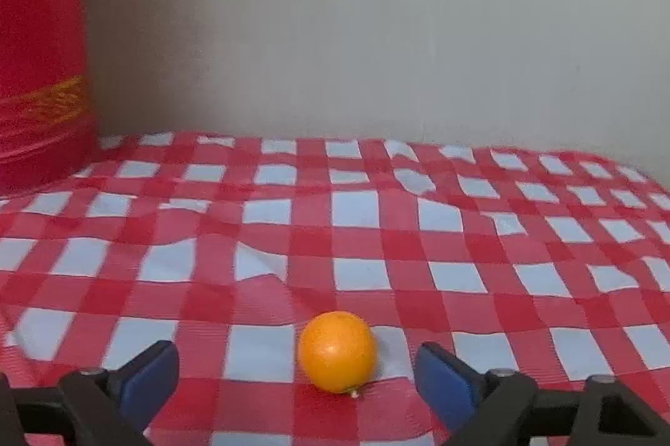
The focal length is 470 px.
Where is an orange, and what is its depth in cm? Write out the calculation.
Location: (336, 349)
Opposite edges: (336, 311), (336, 393)
Size in pixels = 393 − 311 = 82 px
Actual size ≈ 3.2 cm
Distance = focal length × actual size / size in pixels = 470 × 3.2 / 82 = 18.3 cm
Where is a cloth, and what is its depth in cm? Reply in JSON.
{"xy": [558, 267], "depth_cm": 26.0}
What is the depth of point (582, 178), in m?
0.381
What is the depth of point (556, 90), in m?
0.404
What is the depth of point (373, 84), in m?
0.412
